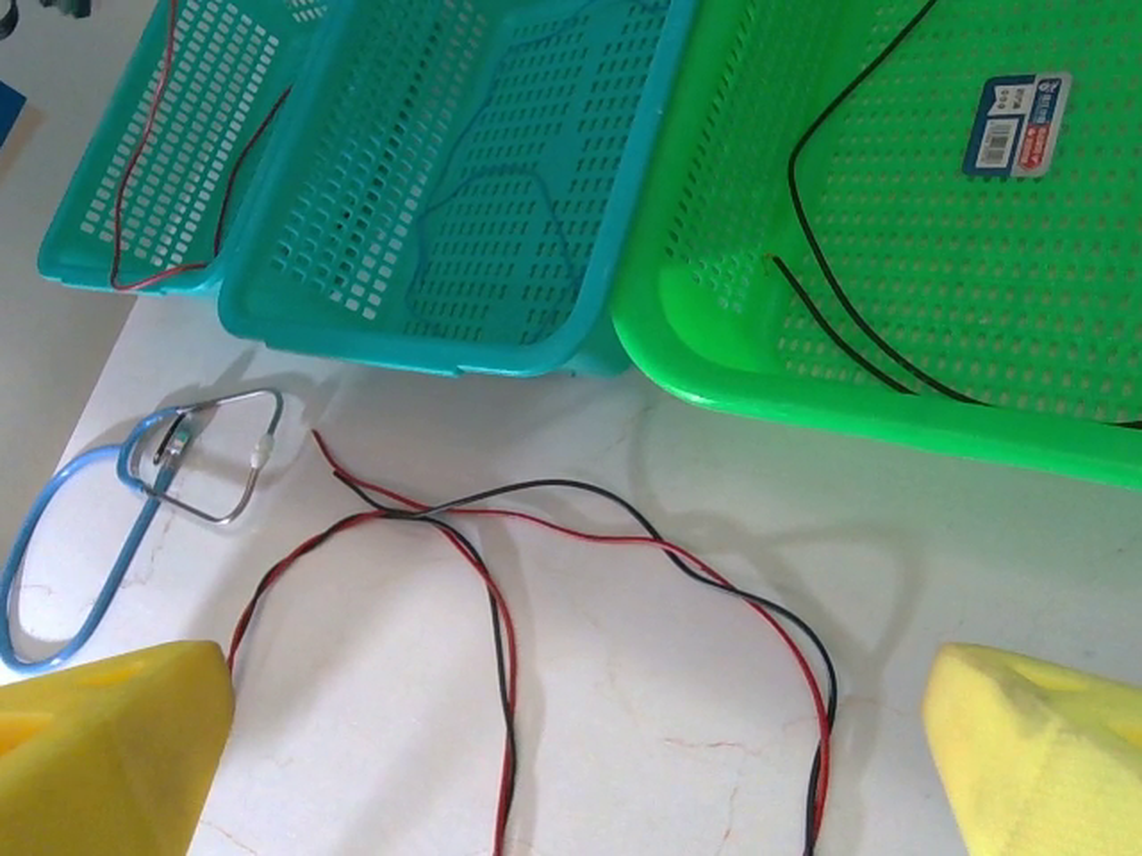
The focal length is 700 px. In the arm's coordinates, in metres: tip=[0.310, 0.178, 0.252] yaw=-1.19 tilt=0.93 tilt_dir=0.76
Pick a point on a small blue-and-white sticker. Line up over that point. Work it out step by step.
Small blue-and-white sticker: at (1021, 111)
Going straight down, the gripper lands at: (828, 696)
Gap right in the picture ≈ 0.118 m
Gap up in the picture ≈ 0.254 m
Picture right, in the arm's axes = (cos(yaw), sin(yaw)) = (cos(-1.19), sin(-1.19)) = (0.372, -0.928)
Picture up, in the arm's axes = (-sin(yaw), cos(yaw)) = (0.928, 0.372)
Move = gap right · picture right + gap up · picture up = 0.118 · (0.372, -0.928) + 0.254 · (0.928, 0.372) = (0.280, -0.015) m
Goal = tip + move = (0.310, 0.178) + (0.280, -0.015) = (0.590, 0.163) m
Distance to move = √(0.280² + (-0.015)²) = 0.280 m
Lined up to begin with (within 0.02 m)? 0.280 ≥ 0.02, so no
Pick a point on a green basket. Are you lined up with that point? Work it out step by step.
Green basket: at (1001, 284)
Going straight down, the gripper lands at: (828, 696)
Gap right in the picture ≈ 0.094 m
Gap up in the picture ≈ 0.169 m
Picture right, in the arm's axes = (cos(yaw), sin(yaw)) = (cos(-1.19), sin(-1.19)) = (0.372, -0.928)
Picture up, in the arm's axes = (-sin(yaw), cos(yaw)) = (0.928, 0.372)
Move = gap right · picture right + gap up · picture up = 0.094 · (0.372, -0.928) + 0.169 · (0.928, 0.372) = (0.192, -0.024) m
Goal = tip + move = (0.310, 0.178) + (0.192, -0.024) = (0.502, 0.154) m
Distance to move = √(0.192² + (-0.024)²) = 0.193 m
Lined up (within 0.02 m)? 0.193 ≥ 0.02, so no
